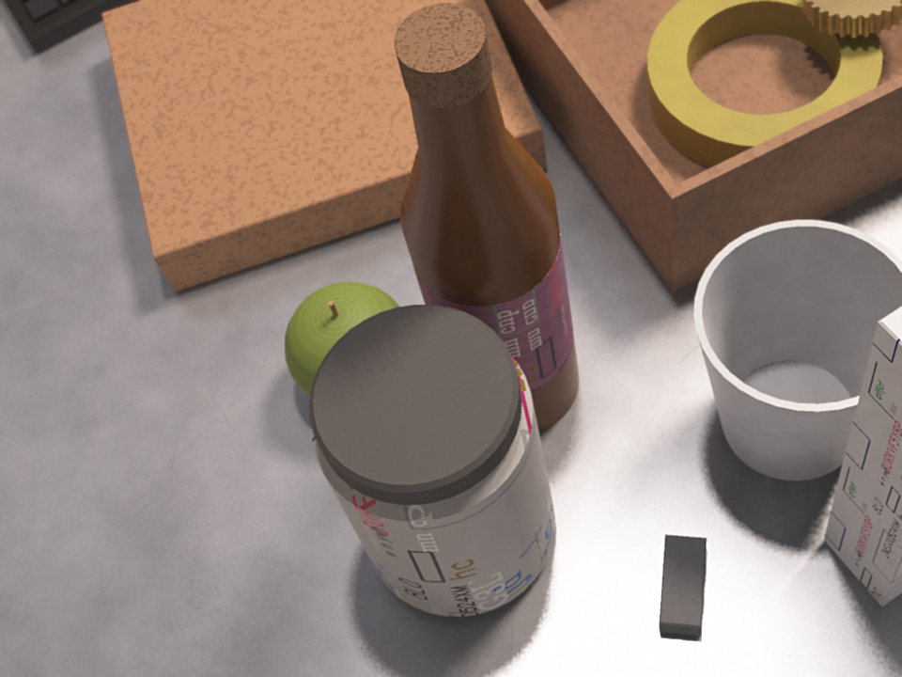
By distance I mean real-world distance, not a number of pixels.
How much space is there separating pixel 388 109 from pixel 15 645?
314 mm

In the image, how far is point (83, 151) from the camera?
0.734m

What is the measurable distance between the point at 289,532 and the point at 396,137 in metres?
0.206

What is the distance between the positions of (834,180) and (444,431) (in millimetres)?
261

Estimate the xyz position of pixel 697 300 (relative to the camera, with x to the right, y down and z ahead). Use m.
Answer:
(0.098, -0.015, 0.520)

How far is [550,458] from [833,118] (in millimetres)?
196

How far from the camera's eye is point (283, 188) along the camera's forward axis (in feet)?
2.154

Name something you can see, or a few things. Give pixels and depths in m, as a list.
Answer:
- cup [793, 339]: 0.586 m
- block [682, 585]: 0.544 m

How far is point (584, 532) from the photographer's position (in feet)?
1.886

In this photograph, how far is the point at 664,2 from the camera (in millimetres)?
722

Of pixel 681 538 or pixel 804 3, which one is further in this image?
pixel 804 3

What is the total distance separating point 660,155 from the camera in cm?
66.9

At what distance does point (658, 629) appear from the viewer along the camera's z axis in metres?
0.548

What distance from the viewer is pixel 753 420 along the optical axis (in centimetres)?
52.0

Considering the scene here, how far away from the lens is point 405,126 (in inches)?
26.19

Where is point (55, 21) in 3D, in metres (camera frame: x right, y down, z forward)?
(-0.232, -0.186, 0.771)

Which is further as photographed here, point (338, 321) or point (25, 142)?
point (25, 142)

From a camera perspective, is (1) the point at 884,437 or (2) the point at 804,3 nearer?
(1) the point at 884,437
